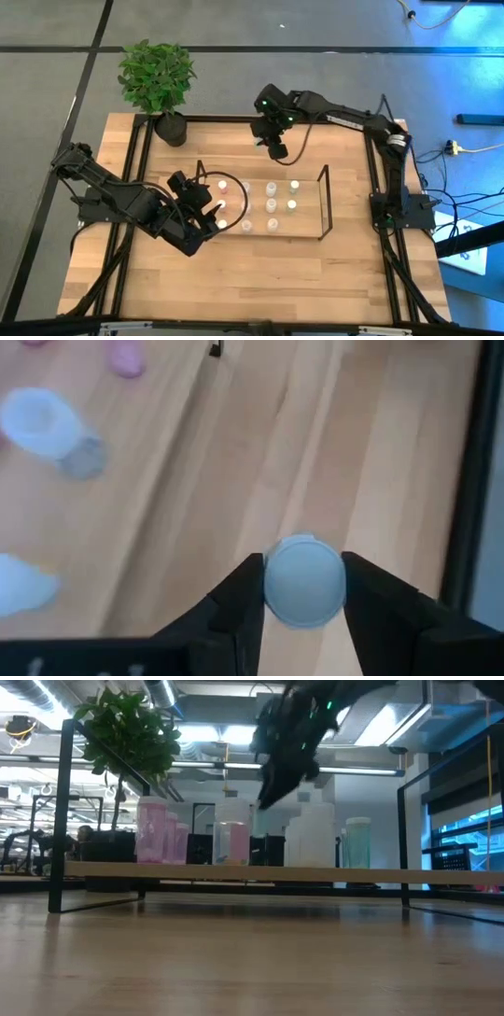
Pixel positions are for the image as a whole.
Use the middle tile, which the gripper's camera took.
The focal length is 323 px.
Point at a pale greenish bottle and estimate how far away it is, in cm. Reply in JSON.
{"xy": [304, 582], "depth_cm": 9.8}
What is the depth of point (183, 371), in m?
0.242
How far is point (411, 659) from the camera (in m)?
0.065
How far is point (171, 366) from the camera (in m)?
0.241
